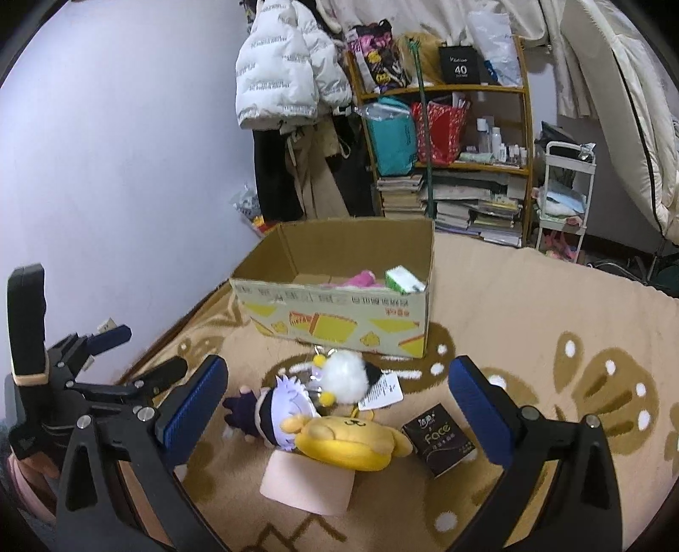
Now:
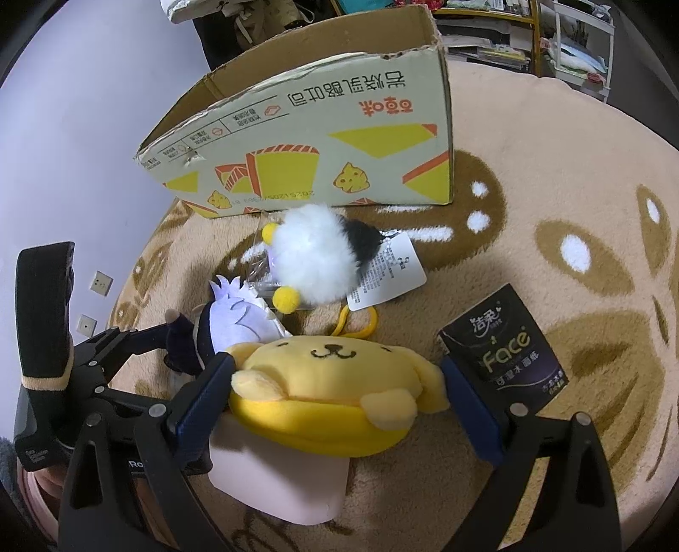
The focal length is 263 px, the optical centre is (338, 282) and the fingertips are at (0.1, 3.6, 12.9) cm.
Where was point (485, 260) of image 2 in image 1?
[437, 390]
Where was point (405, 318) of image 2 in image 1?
[388, 416]
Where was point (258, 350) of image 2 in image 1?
[314, 418]
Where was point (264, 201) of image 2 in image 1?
[312, 338]
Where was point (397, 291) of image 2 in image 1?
[386, 402]
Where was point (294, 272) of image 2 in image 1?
[335, 384]
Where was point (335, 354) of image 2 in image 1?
[356, 424]
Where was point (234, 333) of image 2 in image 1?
[287, 406]
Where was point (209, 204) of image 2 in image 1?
[270, 327]
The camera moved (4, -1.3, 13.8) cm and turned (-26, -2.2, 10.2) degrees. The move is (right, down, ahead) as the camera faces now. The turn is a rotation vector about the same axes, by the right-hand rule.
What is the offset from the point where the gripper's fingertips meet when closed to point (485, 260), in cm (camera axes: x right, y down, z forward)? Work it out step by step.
Match in image 1: (437, 390)
Lens distortion: too large to triangulate
Depth ~ 14.3 cm
Right of the camera ~ 9.0 cm
Down from the camera ~ -1.3 cm
Offset = (right, down, depth) - fingertips = (9.0, -1.3, 14.3) - (0.1, 3.6, 12.9) = (8.9, -4.9, 1.4) cm
If I closed now, would that point be between the fingertips? no
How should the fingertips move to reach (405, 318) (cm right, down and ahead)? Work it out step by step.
Match in image 1: (388, 416)
Lens distortion: too large to triangulate
Depth ~ 15.0 cm
Right of the camera = (x - centre x) * depth / focal length = (405 - 338) * 15.0 / 263 = 3.8 cm
Down from the camera = (y - centre y) * depth / focal length = (318 - 282) * 15.0 / 263 = 2.1 cm
Offset = (right, down, depth) - fingertips = (3.8, 2.1, 15.0) - (0.1, 3.6, 12.9) = (3.7, -1.5, 2.1) cm
If I closed now, would that point be between the fingertips? no
